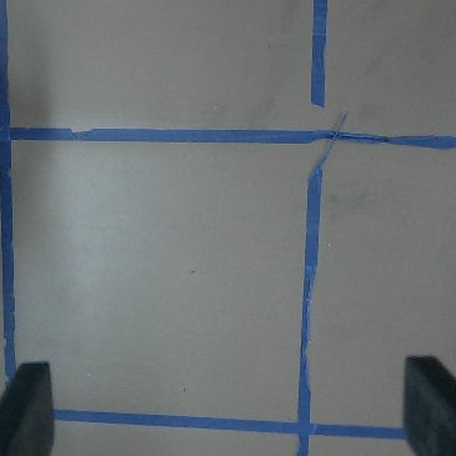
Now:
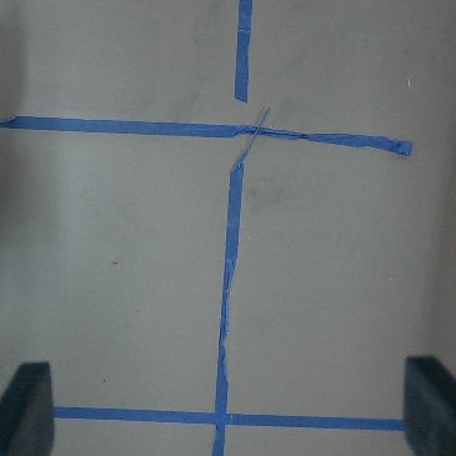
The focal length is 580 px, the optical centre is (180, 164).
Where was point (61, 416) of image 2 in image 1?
[141, 423]
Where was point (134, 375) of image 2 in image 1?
[214, 384]
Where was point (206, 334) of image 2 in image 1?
[287, 343]
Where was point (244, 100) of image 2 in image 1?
[321, 105]
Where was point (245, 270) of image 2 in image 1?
[326, 278]
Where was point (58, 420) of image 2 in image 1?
[140, 428]
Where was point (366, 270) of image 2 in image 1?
[455, 277]
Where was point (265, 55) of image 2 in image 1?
[342, 58]
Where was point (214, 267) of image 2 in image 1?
[293, 276]
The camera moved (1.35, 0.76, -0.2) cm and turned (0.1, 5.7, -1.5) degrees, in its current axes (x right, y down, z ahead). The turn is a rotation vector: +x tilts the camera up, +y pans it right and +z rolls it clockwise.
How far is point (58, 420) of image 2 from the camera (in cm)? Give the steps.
In image 1: (140, 428)
Lens distortion: small
Without the rotation = (140, 428) rotated by (-0.1, -5.7, 1.5) degrees = (74, 431)
Shift in x = 74 - 58 = 16 px
Pixels from centre = 74 - 180 = -106 px
Depth = (focal length * move right - pixels from centre * move ahead) / shift = (580 * 1.35 - (-106) * (-0.2)) / 16 = (783 - 21.2) / 16 = 761.8 / 16 = 47.6 cm
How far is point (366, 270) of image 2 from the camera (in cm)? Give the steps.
In image 1: (455, 277)
Lens distortion: small
Without the rotation = (455, 277) rotated by (-0.1, -5.7, 1.5) degrees = (384, 280)
Shift in x = 384 - 366 = 18 px
Pixels from centre = 384 - 180 = 204 px
Depth = (focal length * move right - pixels from centre * move ahead) / shift = (580 * 1.35 - 204 * (-0.2)) / 18 = (783 - (-40.8)) / 18 = 823.8 / 18 = 45.8 cm
